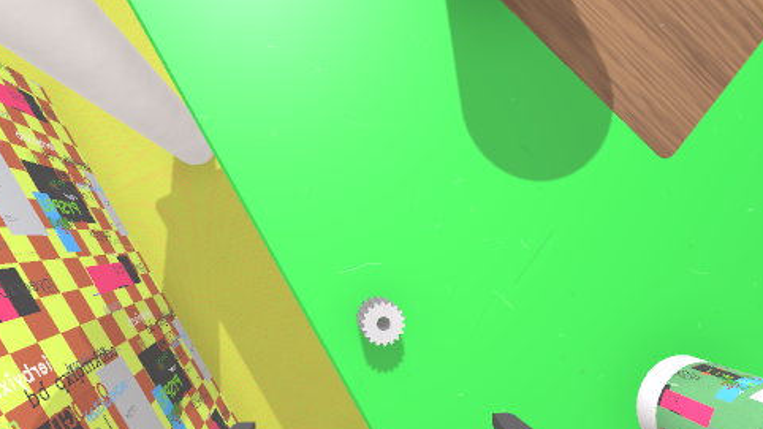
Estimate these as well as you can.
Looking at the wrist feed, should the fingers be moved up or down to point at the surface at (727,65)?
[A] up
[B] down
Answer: A
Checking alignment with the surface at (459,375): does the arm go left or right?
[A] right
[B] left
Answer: A
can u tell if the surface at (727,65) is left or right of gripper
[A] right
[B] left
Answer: A
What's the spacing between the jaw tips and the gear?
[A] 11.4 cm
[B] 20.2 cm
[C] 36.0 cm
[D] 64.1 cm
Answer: A
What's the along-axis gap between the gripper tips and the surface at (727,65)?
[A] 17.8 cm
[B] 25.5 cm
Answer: A
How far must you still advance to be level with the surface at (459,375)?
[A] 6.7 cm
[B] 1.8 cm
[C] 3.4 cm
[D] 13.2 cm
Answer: D
